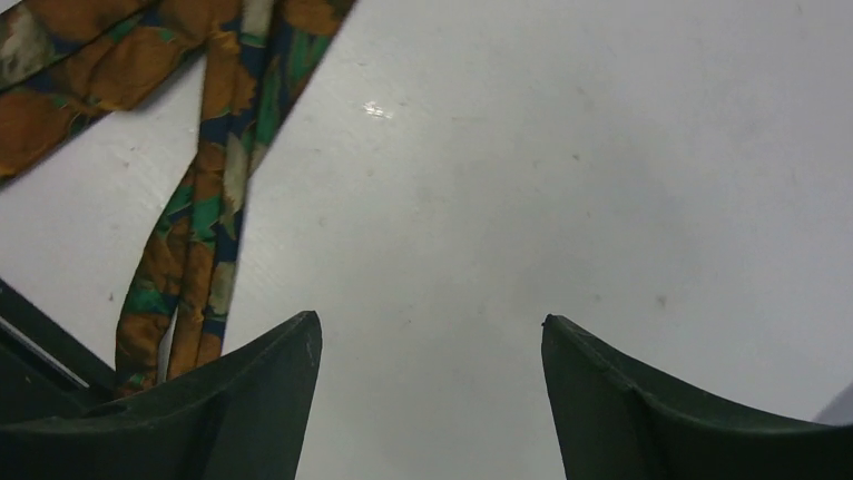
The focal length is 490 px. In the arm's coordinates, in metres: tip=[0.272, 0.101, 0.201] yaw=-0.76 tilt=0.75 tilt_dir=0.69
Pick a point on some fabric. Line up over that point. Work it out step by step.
Fabric: at (74, 58)
Spot straight below the gripper: (401, 255)
Error right in the picture: about -0.201 m
Error up in the picture: about 0.125 m
Picture right, in the arm's axes = (cos(yaw), sin(yaw)) = (cos(-0.76), sin(-0.76)) = (0.725, -0.689)
Picture up, in the arm's axes = (-sin(yaw), cos(yaw)) = (0.689, 0.725)
Move = error right * picture right + error up * picture up = -0.201 * (0.725, -0.689) + 0.125 * (0.689, 0.725) = (-0.060, 0.229) m
New position = tip + move = (0.272, 0.101) + (-0.060, 0.229) = (0.212, 0.330) m
Distance to move = sqrt((-0.060)^2 + 0.229^2) = 0.237 m
Lined up before moving (within 0.02 m)? 0.237 >= 0.02, so no
